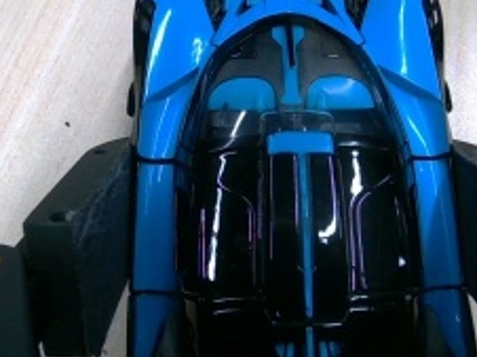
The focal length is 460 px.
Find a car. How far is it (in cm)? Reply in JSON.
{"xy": [298, 292], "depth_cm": 6.7}
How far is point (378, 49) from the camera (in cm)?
8.7
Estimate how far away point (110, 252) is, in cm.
7.2
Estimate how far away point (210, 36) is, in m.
0.088
